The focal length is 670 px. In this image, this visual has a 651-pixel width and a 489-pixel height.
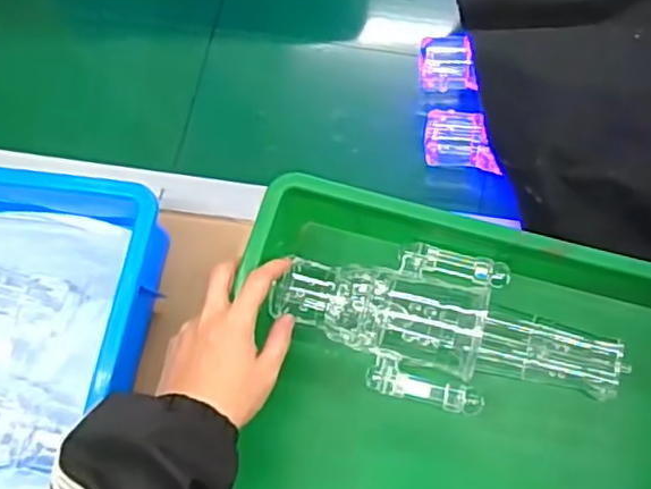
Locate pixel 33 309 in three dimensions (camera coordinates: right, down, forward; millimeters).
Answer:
(-241, 52, 639)

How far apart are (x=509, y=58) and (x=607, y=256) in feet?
0.623

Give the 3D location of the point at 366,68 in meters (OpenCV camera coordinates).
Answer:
(0.047, -0.181, 0.679)

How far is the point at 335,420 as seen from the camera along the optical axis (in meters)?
0.608

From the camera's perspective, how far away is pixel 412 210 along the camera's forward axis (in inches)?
22.20

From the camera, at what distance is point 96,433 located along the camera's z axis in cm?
47.3

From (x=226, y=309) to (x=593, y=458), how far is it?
331 mm

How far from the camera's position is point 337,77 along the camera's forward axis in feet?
2.242

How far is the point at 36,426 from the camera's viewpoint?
1.942 ft

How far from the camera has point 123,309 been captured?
21.74 inches

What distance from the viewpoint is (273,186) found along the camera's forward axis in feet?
1.850

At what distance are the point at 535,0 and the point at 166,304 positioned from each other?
439 mm

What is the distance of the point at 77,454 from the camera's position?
1.559ft

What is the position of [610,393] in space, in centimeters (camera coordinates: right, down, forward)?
(24.7, 12.6, 55.3)

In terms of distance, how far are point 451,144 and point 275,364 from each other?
25.7cm

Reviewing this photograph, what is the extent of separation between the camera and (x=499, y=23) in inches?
24.34

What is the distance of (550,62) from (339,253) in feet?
0.856
